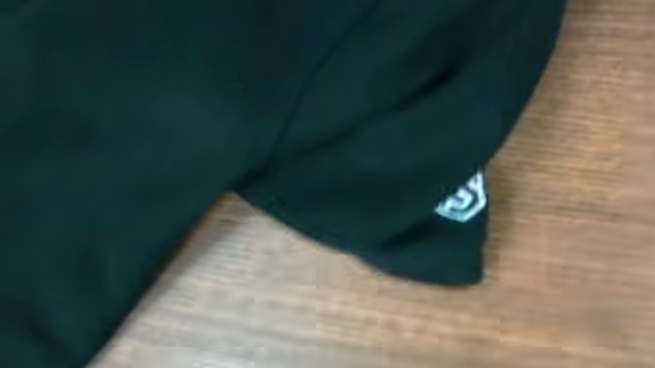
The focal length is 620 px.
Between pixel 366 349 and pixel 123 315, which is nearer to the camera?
pixel 366 349

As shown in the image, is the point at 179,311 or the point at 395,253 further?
the point at 179,311

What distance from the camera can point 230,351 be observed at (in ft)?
0.748

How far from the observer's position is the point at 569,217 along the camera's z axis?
0.188 metres

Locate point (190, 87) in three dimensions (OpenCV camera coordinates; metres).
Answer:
(-0.046, -0.033, 0.215)

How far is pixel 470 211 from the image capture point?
19.4 centimetres

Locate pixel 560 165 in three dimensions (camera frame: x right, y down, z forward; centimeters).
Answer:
(7.2, -0.6, 18.8)

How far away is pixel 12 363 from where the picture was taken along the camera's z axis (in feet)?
0.826

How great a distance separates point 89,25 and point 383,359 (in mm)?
155

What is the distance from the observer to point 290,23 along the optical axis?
20.3 centimetres

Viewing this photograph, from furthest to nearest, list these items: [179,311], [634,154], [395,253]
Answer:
1. [179,311]
2. [395,253]
3. [634,154]

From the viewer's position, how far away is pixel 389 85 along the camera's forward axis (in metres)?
0.193

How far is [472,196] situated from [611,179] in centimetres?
4.3

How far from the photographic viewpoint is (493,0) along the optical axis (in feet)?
0.608

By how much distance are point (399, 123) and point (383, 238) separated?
0.124ft

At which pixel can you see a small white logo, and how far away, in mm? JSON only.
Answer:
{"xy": [464, 202], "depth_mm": 194}

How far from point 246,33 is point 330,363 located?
0.116 metres

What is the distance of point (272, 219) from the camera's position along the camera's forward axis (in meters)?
0.217
